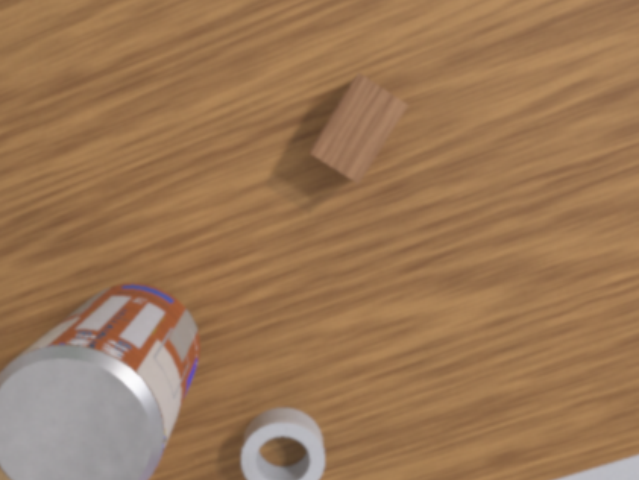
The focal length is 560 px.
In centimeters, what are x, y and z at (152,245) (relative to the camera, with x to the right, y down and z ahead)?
(-9.5, 0.3, 31.2)

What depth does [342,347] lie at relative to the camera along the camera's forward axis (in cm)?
32.9

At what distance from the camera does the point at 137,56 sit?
296 millimetres

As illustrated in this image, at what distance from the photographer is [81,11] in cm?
29.1

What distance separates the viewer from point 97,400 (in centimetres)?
21.1

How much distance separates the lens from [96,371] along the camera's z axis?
0.209m

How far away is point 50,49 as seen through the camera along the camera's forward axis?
0.293 m

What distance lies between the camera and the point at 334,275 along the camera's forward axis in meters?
0.322

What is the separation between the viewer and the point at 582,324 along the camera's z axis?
33.6 cm
